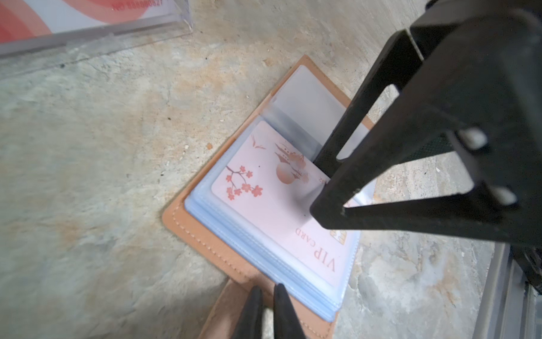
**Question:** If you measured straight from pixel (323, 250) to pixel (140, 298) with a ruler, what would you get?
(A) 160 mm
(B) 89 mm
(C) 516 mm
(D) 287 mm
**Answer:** B

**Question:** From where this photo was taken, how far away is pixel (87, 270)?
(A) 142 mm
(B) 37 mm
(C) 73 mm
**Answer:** C

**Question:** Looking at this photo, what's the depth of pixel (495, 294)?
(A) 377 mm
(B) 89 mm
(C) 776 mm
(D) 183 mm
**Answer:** D

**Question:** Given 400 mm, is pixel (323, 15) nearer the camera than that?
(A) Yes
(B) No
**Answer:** A

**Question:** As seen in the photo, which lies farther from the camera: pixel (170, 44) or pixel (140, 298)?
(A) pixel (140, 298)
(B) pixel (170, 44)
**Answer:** B

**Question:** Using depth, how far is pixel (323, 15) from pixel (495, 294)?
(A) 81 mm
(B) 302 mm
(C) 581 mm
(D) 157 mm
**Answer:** B

